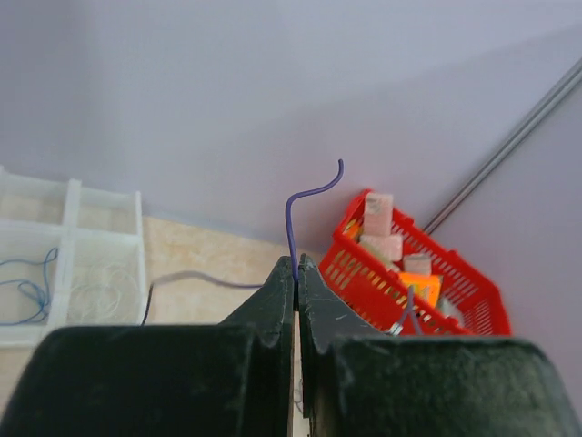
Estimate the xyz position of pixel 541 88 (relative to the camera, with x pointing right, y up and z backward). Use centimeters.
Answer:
(62.1, 32.9, -88.6)

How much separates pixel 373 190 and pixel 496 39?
0.44 meters

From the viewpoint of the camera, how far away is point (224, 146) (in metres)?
0.77

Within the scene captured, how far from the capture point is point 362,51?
0.71m

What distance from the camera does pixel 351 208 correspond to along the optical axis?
0.84 m

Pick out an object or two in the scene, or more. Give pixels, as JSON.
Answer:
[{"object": "thin blue wire", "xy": [33, 289]}, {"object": "purple cable", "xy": [289, 218]}]

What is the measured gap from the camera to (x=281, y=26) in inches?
25.16

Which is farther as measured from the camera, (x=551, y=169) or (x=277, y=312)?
(x=551, y=169)

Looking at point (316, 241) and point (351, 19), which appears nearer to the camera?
point (351, 19)

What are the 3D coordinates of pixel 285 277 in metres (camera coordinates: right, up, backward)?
(-0.003, -0.019, -0.115)

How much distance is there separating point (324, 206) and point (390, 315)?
13.58 inches

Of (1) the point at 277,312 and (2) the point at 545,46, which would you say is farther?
(2) the point at 545,46

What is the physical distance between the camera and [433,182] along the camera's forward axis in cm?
101.8

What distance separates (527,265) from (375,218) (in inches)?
15.30

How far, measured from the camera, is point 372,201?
931 mm

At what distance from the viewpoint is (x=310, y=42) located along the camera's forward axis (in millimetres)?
670

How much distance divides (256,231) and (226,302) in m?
0.26

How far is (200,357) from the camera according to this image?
3.2 centimetres
